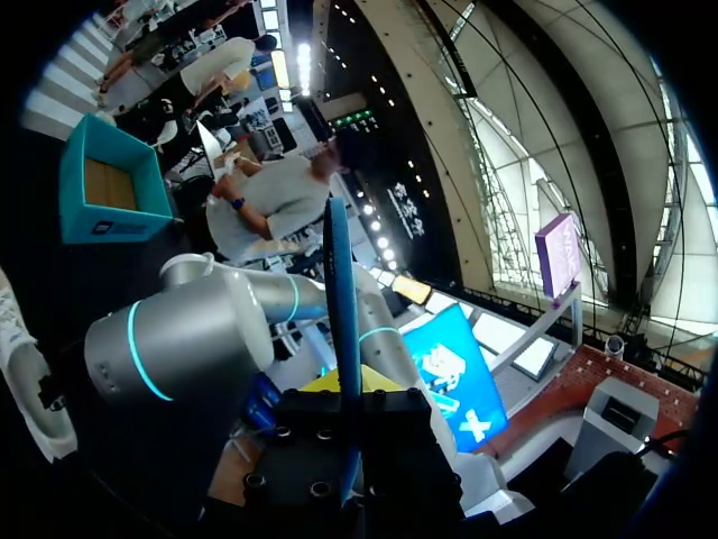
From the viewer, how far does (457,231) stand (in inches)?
236.05

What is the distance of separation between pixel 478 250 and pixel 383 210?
2994mm

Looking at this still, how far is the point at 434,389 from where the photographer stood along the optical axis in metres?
1.25

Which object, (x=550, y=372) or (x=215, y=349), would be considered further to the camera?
(x=550, y=372)

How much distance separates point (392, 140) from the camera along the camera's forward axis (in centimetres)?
652.9

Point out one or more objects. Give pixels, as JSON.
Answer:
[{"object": "insole", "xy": [339, 292]}]

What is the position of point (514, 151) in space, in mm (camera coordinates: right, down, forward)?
(3882, -3062, 4318)

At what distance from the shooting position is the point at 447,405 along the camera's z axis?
122.5 cm

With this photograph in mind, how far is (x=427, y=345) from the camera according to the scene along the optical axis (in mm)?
1286

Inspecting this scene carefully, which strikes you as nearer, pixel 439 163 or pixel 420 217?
pixel 439 163

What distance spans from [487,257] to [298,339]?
5.41m

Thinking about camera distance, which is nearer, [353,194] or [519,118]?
[519,118]

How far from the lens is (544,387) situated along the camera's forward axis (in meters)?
1.71

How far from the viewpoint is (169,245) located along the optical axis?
67.9cm

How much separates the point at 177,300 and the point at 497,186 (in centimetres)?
676.1

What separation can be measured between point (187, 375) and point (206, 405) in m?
0.57

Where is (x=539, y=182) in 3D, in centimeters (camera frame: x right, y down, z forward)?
(424.9, -216.3, 402.3)

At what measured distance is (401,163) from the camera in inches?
262.19
